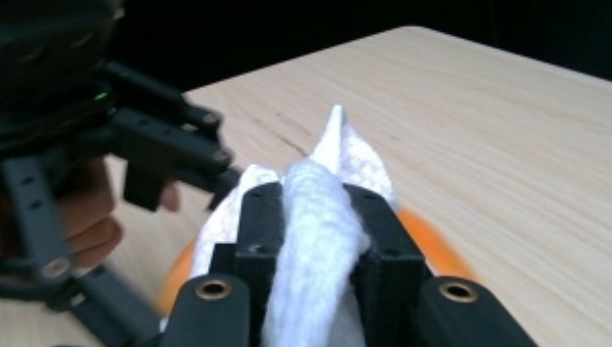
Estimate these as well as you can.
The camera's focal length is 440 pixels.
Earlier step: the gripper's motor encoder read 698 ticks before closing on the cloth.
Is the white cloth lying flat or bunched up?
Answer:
The white cloth is bunched up between the gripper's jaws.
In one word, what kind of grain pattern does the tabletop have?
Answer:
Wood
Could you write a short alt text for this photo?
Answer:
A black robotic gripper holds a white cloth over a light wooden table, with an orange object partly hidden behind it.
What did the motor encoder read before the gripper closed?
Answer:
698 ticks
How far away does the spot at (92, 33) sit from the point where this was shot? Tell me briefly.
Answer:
Looks like 155 mm.
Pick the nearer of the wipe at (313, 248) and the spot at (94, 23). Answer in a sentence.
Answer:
I'd say the wipe at (313, 248).
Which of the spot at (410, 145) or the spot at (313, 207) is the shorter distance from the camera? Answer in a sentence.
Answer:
The spot at (313, 207) is the nearer one.
